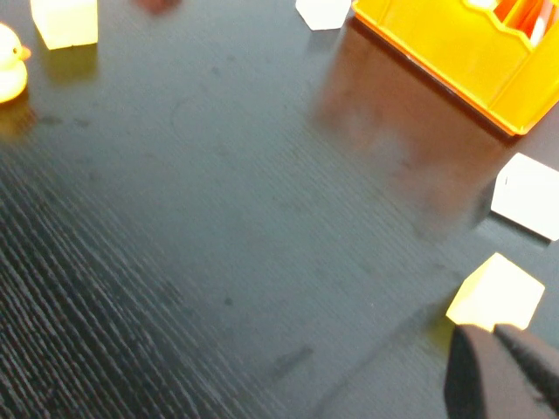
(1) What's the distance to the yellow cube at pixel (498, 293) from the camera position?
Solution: 312 millimetres
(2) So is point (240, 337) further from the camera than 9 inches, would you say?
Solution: yes
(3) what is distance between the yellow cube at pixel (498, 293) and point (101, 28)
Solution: 337 millimetres
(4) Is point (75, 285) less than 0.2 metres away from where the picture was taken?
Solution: no
